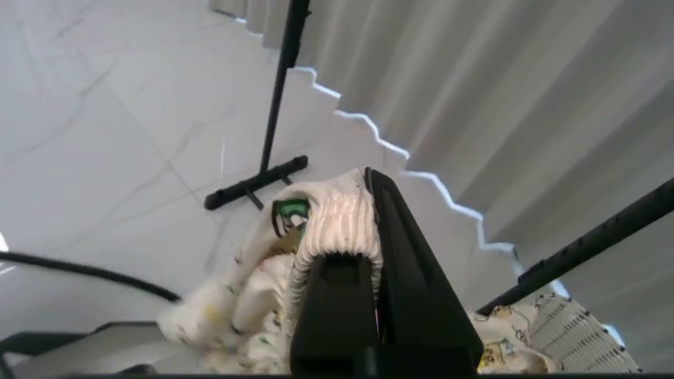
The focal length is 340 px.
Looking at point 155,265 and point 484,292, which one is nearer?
point 155,265

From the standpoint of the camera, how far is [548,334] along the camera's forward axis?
0.669m

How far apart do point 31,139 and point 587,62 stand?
1.571 meters

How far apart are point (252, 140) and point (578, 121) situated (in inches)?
41.45

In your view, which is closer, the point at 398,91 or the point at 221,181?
the point at 221,181

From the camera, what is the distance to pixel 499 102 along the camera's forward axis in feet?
3.594

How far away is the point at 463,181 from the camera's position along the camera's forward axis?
127.9cm

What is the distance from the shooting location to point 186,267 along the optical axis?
0.904m

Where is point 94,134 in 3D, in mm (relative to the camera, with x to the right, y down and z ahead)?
(-759, -175, 1064)

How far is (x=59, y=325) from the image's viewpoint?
2.394 feet

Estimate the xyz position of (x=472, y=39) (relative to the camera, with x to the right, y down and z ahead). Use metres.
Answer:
(0.438, -0.474, 1.063)

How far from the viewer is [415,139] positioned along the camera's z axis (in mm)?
1361

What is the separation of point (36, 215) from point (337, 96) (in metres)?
1.160

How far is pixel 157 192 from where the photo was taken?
3.318 ft

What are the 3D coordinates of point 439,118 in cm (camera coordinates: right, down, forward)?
(38.3, -25.7, 122.6)

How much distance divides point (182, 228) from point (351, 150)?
717mm

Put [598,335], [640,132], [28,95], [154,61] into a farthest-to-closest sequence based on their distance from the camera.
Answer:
[154,61], [28,95], [640,132], [598,335]

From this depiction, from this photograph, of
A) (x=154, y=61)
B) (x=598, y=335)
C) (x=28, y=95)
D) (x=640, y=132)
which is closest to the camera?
(x=598, y=335)

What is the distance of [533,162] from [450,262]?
42.7cm

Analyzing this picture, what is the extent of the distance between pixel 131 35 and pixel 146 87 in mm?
363

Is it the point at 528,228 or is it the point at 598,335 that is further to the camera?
the point at 528,228

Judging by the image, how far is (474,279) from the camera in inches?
45.60

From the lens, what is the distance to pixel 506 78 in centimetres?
105.1
